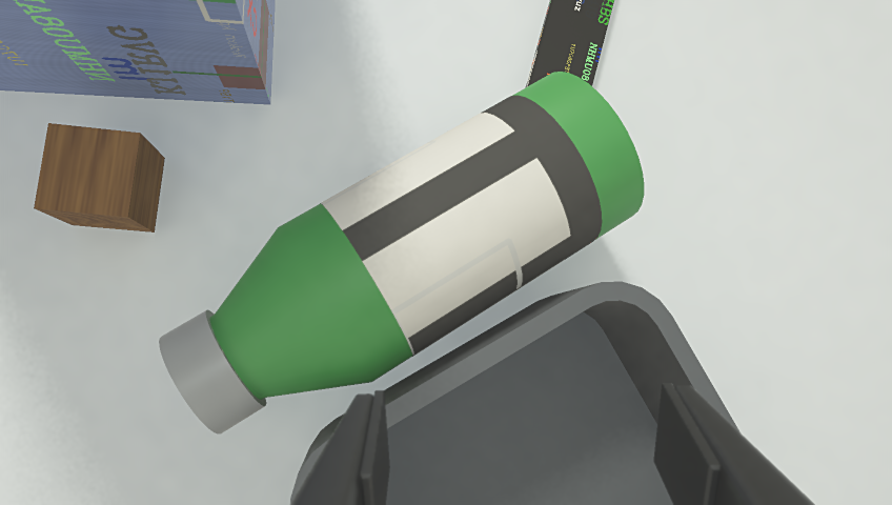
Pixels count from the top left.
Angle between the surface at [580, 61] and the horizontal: 0°
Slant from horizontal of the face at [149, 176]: 90°
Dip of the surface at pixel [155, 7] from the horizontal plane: 90°
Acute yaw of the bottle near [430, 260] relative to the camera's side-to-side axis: 32°
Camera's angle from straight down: 12°
